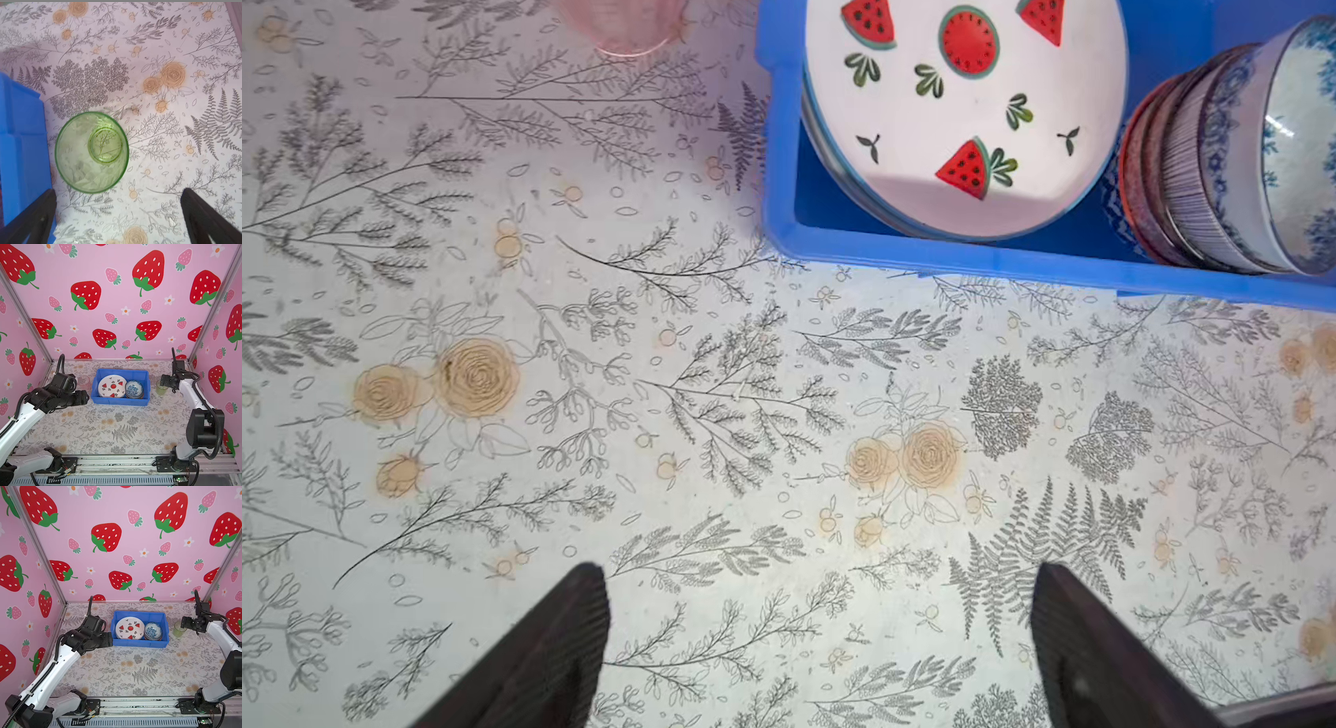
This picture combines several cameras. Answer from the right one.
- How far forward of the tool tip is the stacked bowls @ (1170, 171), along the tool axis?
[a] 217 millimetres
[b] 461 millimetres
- a
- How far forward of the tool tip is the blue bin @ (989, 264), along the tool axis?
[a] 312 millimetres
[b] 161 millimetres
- b
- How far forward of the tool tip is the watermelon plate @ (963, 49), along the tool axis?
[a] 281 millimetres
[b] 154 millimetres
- a
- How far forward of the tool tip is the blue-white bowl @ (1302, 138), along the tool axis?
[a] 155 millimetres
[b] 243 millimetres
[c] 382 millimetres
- b
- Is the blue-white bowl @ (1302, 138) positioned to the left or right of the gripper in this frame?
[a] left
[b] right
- b
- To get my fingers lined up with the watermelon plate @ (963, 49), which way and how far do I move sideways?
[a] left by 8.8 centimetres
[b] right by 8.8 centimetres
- b
